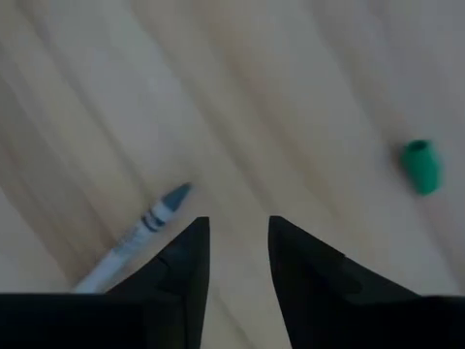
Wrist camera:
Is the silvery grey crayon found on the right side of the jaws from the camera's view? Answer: No.
